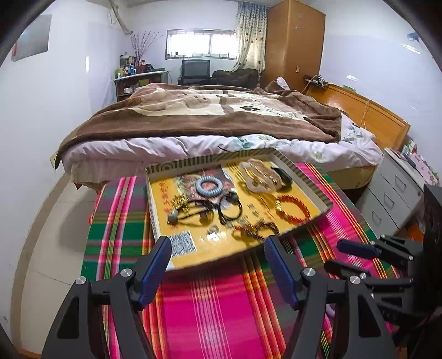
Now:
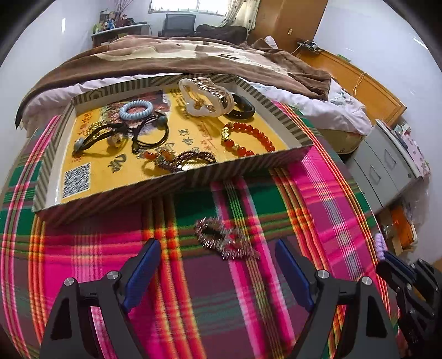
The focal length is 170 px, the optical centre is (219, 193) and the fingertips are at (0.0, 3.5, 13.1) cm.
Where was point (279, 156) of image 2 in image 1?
[314, 219]
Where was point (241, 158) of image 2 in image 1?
[292, 225]
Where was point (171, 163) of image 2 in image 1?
[252, 232]
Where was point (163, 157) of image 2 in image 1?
[247, 229]
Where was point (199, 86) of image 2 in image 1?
[257, 170]
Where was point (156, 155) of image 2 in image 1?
[243, 228]
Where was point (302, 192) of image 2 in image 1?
[328, 239]
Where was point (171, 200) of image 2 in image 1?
[255, 254]
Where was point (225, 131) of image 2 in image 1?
[277, 204]
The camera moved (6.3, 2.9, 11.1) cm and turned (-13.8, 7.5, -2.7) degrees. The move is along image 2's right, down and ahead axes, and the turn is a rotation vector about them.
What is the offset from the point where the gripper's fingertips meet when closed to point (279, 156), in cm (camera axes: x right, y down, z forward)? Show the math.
Match in image 1: (314, 219)
Lens distortion: too large to triangulate
Estimated depth ~ 18.0 cm
Right of the camera ~ 6.8 cm
Down from the camera ~ -4.2 cm
Offset = (right, down, depth) - fingertips = (6.8, -4.2, 18.0) - (0.0, 3.5, 13.1) = (6.8, -7.7, 4.9) cm
Is that point where the fingertips would close? no
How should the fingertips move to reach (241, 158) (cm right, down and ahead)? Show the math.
Match in image 1: (292, 225)
Lens distortion: too large to triangulate
Estimated depth ~ 15.0 cm
Right of the camera = (x - centre x) * depth / focal length = (241 - 219) * 15.0 / 170 = 1.9 cm
Down from the camera = (y - centre y) * depth / focal length = (158 - 193) * 15.0 / 170 = -3.1 cm
Offset = (right, down, depth) - fingertips = (1.9, -3.1, 15.0) - (0.0, 3.5, 13.1) = (1.9, -6.6, 1.9) cm
Is that point where the fingertips would close? no
